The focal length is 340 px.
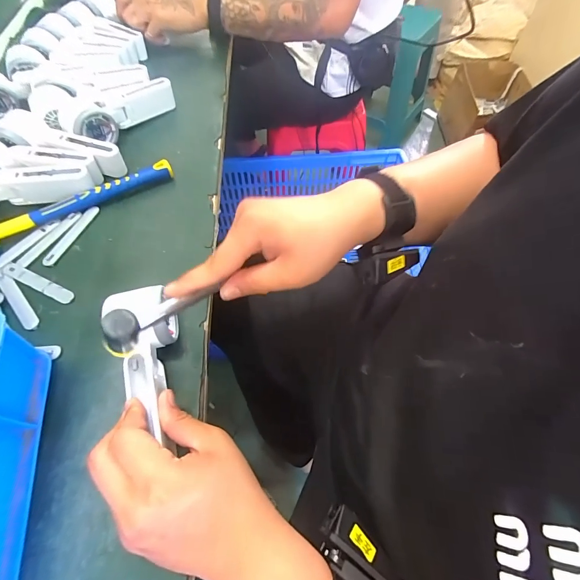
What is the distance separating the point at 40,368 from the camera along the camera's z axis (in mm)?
322

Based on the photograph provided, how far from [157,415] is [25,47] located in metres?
0.621

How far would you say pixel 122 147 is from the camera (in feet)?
1.665

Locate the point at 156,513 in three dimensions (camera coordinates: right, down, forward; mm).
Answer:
(-82, 137, 207)

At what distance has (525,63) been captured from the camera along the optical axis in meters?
1.501

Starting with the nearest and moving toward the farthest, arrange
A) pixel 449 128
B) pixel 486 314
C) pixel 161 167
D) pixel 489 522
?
1. pixel 489 522
2. pixel 486 314
3. pixel 161 167
4. pixel 449 128

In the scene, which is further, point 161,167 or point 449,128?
point 449,128

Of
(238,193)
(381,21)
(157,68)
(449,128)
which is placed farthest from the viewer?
(449,128)

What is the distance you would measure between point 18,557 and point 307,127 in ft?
3.304

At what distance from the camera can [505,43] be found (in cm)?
162.8

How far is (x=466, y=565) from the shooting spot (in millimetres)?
191

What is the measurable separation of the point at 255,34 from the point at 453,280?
60.8 centimetres

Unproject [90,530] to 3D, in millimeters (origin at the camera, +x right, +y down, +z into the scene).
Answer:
(-161, 194, 272)

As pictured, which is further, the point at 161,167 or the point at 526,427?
the point at 161,167

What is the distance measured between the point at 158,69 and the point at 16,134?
0.927 feet

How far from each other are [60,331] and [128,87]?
0.380 metres

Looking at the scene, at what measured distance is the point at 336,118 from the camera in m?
0.955

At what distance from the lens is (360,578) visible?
0.820 feet

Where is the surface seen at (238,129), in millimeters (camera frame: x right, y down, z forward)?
(-142, -438, 918)

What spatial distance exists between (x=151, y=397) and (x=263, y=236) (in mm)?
162

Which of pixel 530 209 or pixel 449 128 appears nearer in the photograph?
pixel 530 209

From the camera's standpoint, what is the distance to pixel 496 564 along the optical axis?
17.3cm

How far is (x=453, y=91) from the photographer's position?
1577 mm
